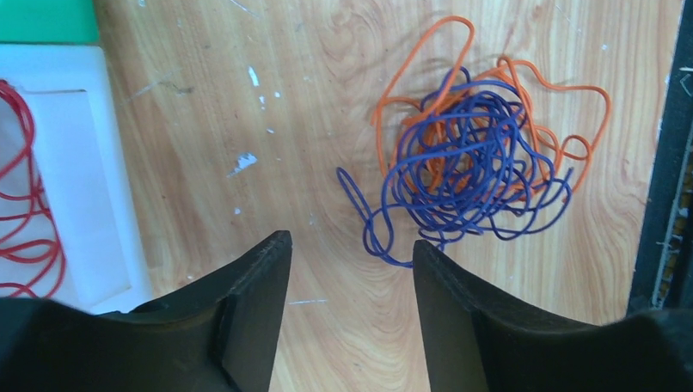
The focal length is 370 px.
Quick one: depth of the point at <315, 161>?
approx. 19.3 cm
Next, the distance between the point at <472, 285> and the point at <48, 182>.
approx. 15.5 cm
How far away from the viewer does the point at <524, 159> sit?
approx. 19.5 cm
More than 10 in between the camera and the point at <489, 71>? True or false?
false
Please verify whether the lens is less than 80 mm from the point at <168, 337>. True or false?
true
